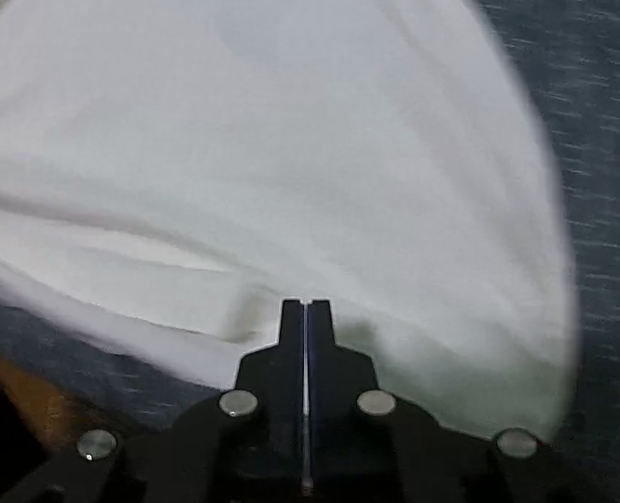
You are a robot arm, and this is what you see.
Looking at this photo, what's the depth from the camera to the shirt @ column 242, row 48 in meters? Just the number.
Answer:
0.198
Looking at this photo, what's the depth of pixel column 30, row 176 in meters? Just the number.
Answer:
0.202
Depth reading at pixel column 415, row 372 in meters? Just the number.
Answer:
0.156
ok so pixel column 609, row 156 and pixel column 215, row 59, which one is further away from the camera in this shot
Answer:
pixel column 215, row 59
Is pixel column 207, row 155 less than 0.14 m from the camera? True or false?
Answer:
false
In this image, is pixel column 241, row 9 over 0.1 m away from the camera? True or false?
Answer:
true
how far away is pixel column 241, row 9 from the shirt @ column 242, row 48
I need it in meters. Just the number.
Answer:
0.028
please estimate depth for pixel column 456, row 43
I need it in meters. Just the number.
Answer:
0.179
